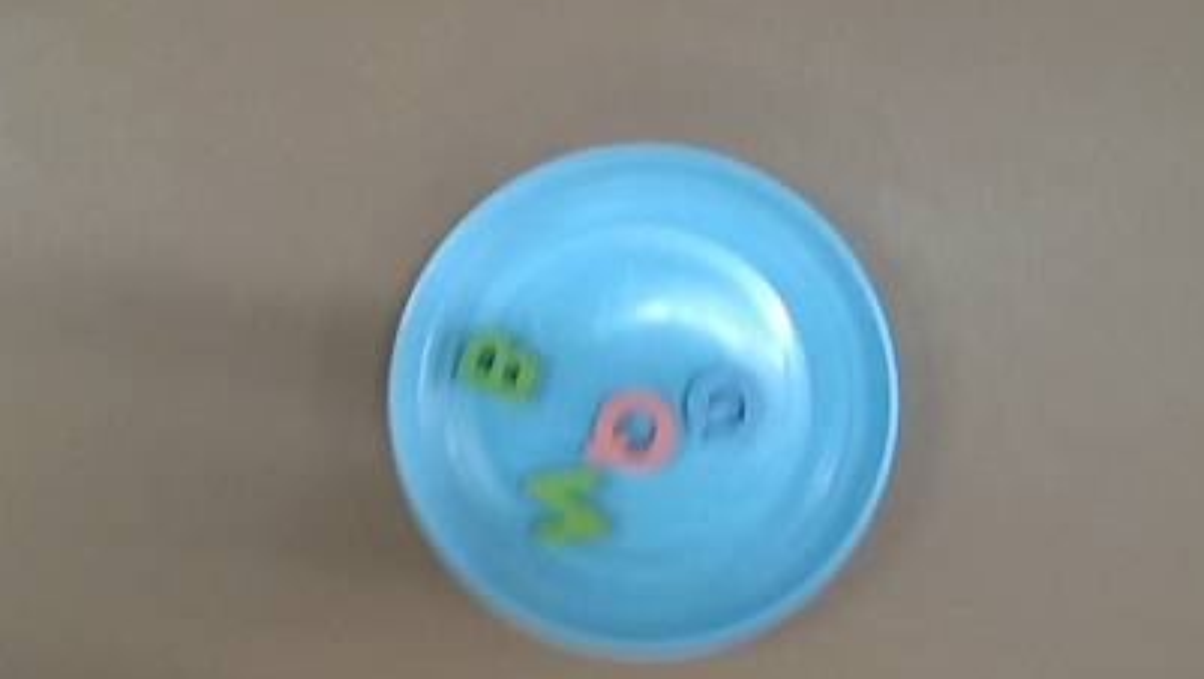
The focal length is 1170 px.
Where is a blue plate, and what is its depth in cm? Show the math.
Position in the image: (647, 374)
Edge pixels: (642, 145), (642, 656)
Size in the image = 656 - 145 = 511 px
Real size ≈ 20.1 cm
Depth = focal length * real size / size in the image = 1170 * 20.1 / 511 = 46.0 cm
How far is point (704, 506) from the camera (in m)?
0.47
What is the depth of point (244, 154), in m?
0.49
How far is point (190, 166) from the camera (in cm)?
49.2
